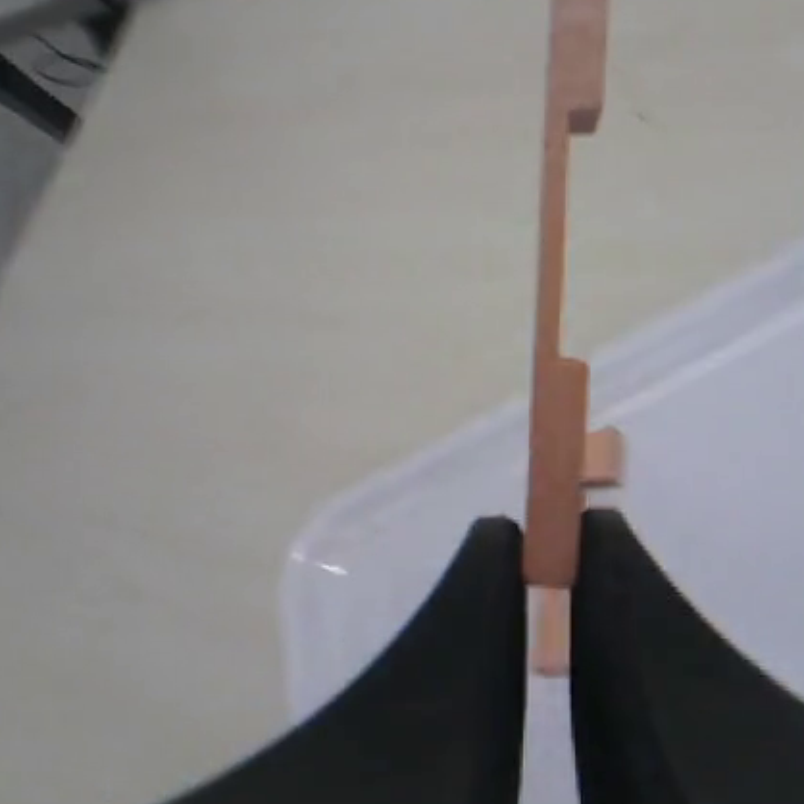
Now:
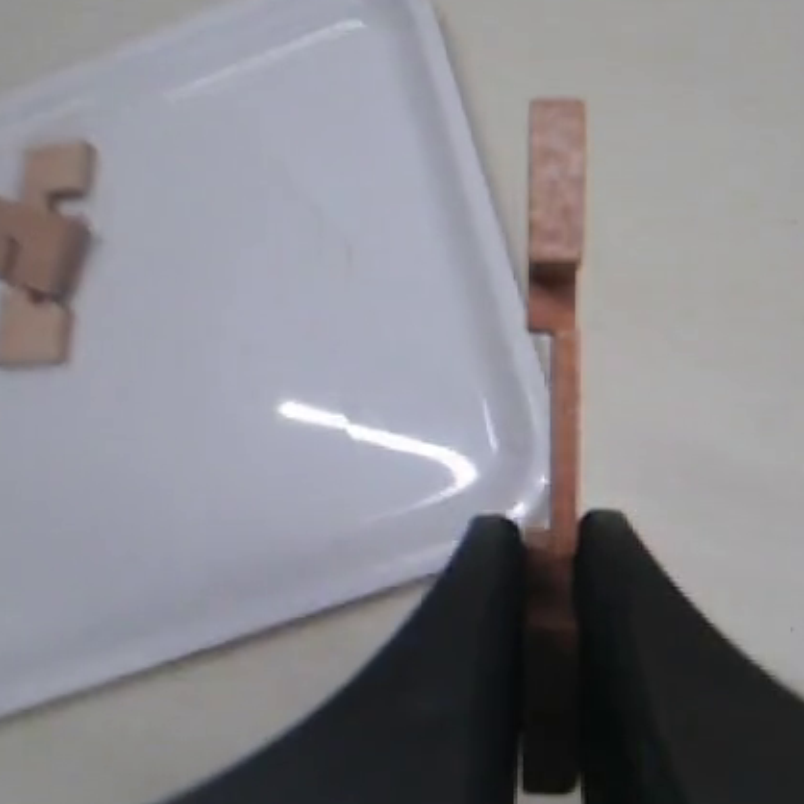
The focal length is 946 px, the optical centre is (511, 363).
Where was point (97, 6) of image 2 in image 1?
[593, 297]
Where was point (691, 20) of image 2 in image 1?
out of view
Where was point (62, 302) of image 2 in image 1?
hidden
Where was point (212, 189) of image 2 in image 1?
[761, 463]
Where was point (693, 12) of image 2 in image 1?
out of view
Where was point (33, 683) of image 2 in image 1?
out of view
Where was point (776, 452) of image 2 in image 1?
out of view
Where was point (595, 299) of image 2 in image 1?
out of view
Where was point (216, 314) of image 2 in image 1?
[799, 605]
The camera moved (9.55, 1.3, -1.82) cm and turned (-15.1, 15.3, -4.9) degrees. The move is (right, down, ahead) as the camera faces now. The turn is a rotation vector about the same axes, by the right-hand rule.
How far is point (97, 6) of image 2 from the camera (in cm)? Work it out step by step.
Same point in image 1: (593, 297)
Lens distortion: small
Corrected for the turn = (593, 297) rotated by (15.1, -15.3, 4.9) degrees = (352, 29)
Shift in x = 352 - 97 = 255 px
Pixels from centre = 352 - 511 = -159 px
Depth = (focal length × move right - pixels from centre × move ahead) / shift = (946 × 9.55 - (-159) × (-1.82)) / 255 = (9034.3 - 289.38) / 255 = 8744.92 / 255 = 34.3 cm
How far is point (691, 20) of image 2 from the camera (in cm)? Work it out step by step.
Same point in image 1: out of view, so can't triangulate
Depth ≈ 28.9 cm
